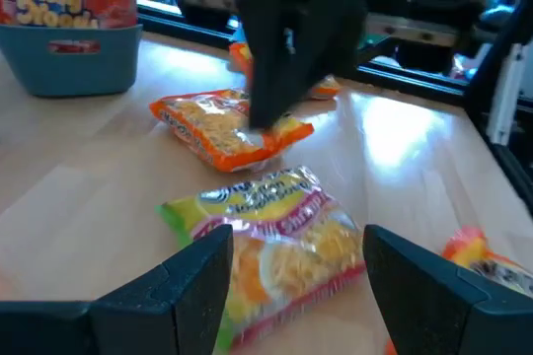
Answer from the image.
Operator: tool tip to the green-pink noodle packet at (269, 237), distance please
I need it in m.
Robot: Estimated at 0.103 m.
